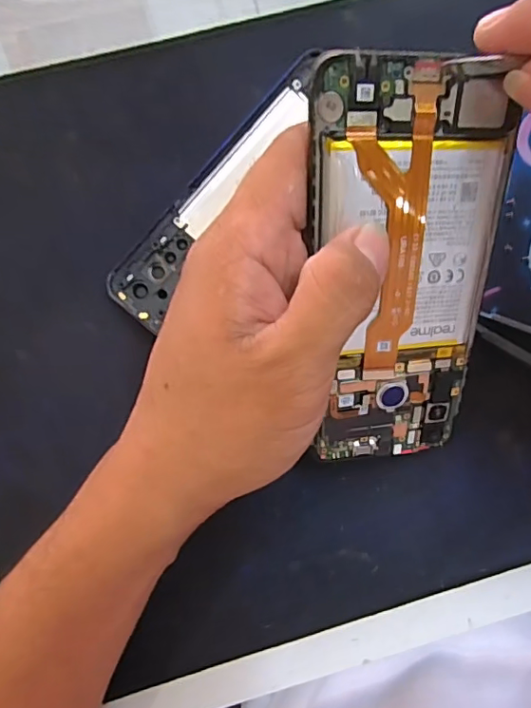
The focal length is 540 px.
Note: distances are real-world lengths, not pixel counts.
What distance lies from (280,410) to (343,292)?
4.0 cm

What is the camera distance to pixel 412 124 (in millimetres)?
178

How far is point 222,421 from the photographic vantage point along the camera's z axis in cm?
17.2

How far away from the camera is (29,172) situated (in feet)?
0.954

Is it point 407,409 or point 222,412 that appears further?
point 407,409

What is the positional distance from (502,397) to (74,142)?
244mm

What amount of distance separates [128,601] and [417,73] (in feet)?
0.681

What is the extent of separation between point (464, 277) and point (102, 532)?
0.529 ft

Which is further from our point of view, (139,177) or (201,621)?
(139,177)

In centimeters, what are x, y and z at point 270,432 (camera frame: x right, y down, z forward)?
(0.2, 2.6, 17.0)

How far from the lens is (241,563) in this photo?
0.256 meters

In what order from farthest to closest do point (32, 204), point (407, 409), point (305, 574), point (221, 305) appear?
1. point (32, 204)
2. point (305, 574)
3. point (407, 409)
4. point (221, 305)

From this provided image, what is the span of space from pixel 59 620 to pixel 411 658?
0.192m

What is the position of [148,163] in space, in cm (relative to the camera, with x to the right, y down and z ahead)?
(-5.5, -9.1, 29.6)

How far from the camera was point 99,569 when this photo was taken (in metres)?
0.187

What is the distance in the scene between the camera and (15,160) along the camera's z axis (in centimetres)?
29.1

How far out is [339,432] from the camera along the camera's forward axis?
23.3 cm

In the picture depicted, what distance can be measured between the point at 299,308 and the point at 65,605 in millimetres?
130

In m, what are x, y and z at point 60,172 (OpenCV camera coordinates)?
(-0.096, -0.083, 0.291)

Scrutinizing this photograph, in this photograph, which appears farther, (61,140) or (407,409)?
(61,140)

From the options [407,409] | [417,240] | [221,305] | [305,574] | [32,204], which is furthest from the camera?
[32,204]

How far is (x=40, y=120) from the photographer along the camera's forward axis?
292 millimetres

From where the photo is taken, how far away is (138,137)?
295mm
